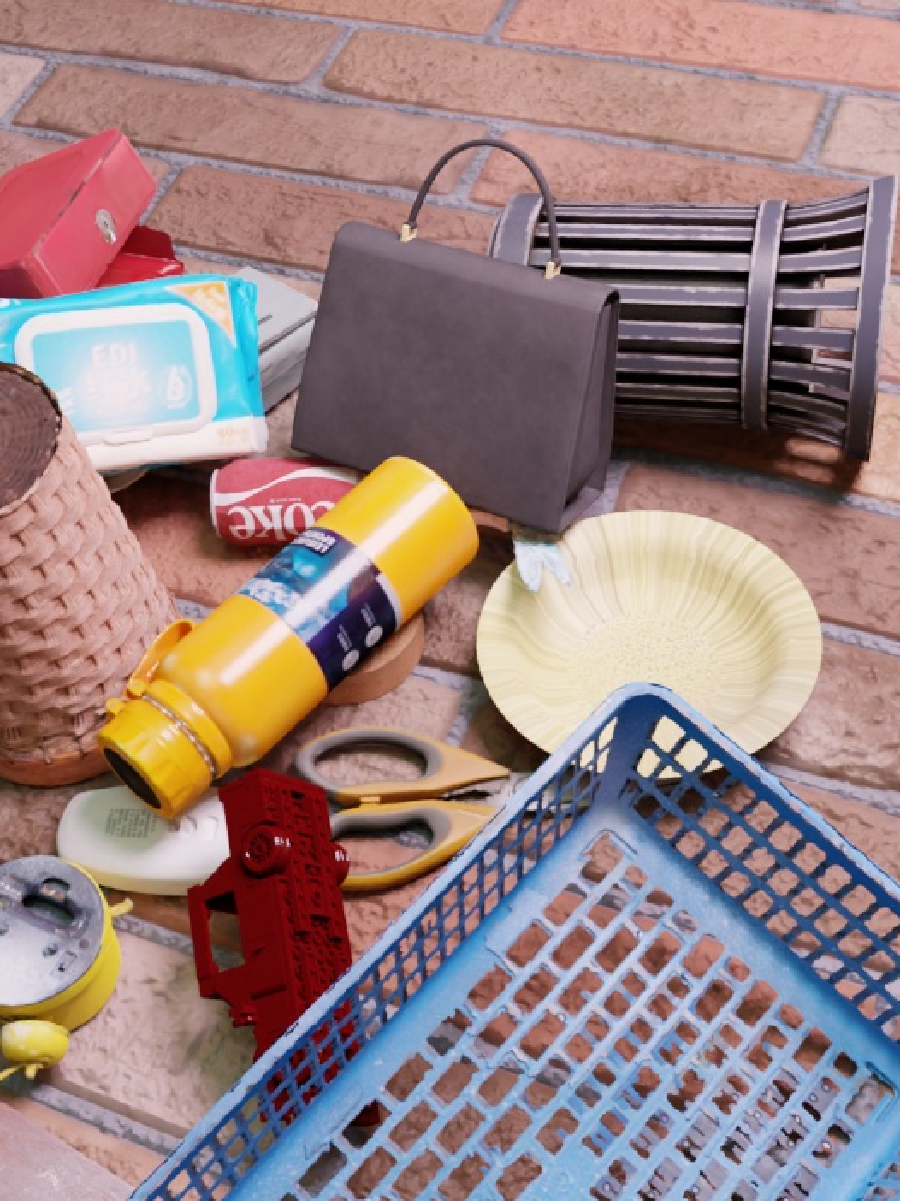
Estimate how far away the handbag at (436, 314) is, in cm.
88.8
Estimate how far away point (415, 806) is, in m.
0.832
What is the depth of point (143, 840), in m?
0.834
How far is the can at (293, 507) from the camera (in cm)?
96.6
